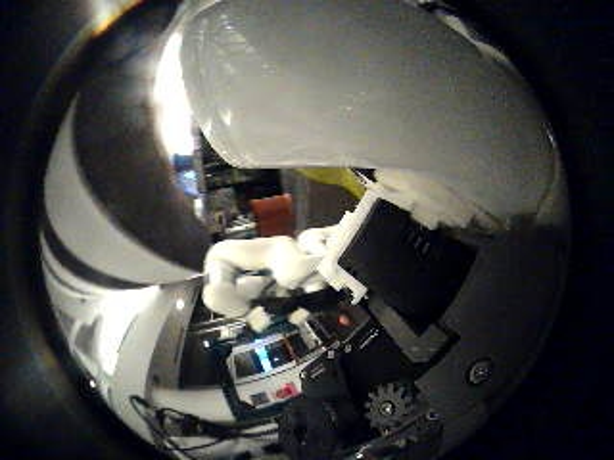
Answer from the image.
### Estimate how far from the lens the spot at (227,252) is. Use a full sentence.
The z-distance from the camera to the spot at (227,252) is 34.1 cm.

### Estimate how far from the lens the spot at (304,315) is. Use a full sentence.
The z-distance from the camera to the spot at (304,315) is 24.5 cm.

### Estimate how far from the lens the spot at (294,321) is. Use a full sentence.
The z-distance from the camera to the spot at (294,321) is 24.3 cm.

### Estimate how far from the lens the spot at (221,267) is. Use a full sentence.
The z-distance from the camera to the spot at (221,267) is 32.3 cm.

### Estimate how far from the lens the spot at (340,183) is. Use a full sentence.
The z-distance from the camera to the spot at (340,183) is 97.9 cm.

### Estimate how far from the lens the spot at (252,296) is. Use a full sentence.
The z-distance from the camera to the spot at (252,296) is 34.8 cm.

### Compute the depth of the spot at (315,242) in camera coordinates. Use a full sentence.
The z-distance from the camera to the spot at (315,242) is 41.9 cm.

